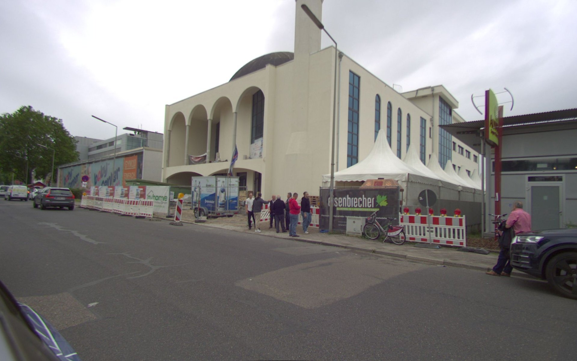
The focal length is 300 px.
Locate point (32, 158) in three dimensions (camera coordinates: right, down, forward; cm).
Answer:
(-6225, -516, 7431)

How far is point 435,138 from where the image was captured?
120 feet

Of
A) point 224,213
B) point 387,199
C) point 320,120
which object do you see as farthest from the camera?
point 320,120

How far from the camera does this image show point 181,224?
53.1 feet

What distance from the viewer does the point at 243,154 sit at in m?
28.7

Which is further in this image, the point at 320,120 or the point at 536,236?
the point at 320,120

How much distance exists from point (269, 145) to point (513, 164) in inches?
615

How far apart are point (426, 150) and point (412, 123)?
16.7 ft

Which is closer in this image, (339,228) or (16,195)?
(339,228)

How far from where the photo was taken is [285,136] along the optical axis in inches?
914

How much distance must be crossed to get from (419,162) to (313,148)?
759 cm

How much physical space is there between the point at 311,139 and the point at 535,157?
1245 cm

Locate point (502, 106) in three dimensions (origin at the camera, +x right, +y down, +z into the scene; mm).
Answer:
(8569, -2784, 11769)

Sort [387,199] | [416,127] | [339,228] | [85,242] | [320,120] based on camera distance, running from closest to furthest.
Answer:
1. [85,242]
2. [387,199]
3. [339,228]
4. [320,120]
5. [416,127]

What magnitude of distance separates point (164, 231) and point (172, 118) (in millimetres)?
26681

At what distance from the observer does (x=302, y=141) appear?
21.5 m

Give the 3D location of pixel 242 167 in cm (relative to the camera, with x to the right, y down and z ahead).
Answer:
(-358, -100, 2578)

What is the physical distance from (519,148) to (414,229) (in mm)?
5502

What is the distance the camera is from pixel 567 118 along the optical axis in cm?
1175

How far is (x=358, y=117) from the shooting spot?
925 inches

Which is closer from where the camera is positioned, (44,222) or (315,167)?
(44,222)

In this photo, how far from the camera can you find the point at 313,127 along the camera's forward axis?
21.3 meters

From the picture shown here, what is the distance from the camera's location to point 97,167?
5325 centimetres
